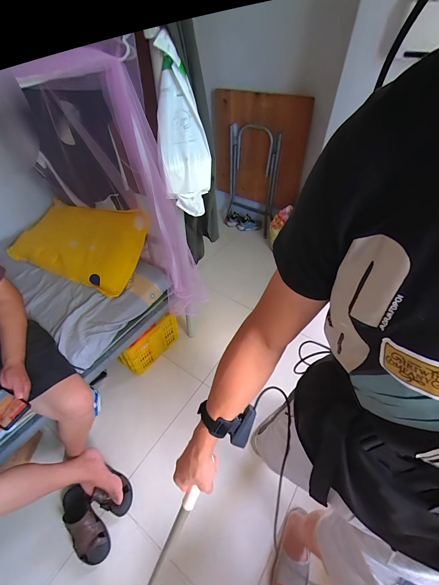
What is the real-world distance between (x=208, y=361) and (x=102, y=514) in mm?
845

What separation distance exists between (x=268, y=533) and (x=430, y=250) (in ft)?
4.053

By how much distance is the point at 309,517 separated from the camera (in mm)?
766

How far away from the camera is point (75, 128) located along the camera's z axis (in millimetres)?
902

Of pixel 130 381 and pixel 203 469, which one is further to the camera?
pixel 130 381

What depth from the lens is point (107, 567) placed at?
0.932 m

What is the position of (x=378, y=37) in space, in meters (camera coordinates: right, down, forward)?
(0.717, -1.151, 1.174)

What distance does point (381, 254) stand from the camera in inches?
7.48

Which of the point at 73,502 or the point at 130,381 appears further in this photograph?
the point at 130,381

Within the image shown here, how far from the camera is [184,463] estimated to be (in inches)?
19.17

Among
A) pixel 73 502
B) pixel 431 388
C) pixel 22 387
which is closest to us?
pixel 431 388

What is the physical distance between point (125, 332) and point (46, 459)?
737mm

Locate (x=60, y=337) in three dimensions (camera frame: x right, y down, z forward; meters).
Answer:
(-0.608, 0.174, 0.999)

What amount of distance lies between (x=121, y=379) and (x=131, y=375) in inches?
2.12

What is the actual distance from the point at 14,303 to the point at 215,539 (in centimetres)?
109.2

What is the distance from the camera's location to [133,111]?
0.641 m

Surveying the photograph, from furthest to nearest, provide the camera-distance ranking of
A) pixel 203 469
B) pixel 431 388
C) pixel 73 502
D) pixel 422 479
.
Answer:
1. pixel 73 502
2. pixel 203 469
3. pixel 422 479
4. pixel 431 388

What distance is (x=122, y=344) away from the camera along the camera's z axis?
3.548 ft

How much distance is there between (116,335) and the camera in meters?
1.058

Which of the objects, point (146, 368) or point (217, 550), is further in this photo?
point (146, 368)

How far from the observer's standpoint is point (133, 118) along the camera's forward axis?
640mm

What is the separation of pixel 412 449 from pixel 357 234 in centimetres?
23.4

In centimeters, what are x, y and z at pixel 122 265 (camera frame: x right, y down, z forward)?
(-48.7, -13.5, 130.2)
